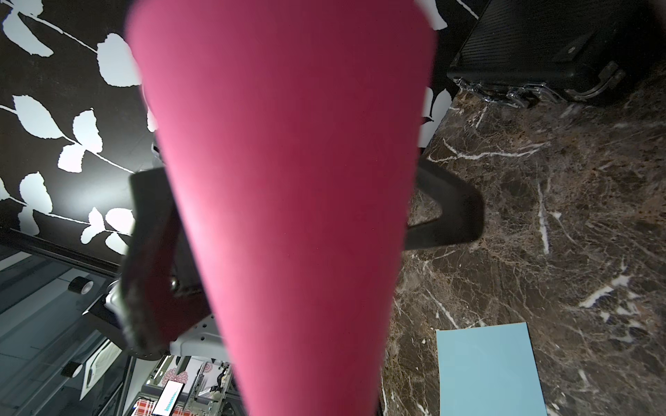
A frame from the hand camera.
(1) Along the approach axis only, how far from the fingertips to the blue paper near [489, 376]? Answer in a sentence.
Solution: Along where the gripper points, the separation between its tips and the blue paper near [489, 376] is 0.091 m.
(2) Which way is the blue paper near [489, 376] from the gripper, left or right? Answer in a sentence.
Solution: The side of the gripper that the blue paper near [489, 376] is on is the right.
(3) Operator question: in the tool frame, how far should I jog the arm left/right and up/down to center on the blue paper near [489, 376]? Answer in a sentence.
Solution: To center the blue paper near [489, 376] on the tool axis, the gripper moves 0.171 m right and 0.170 m down.
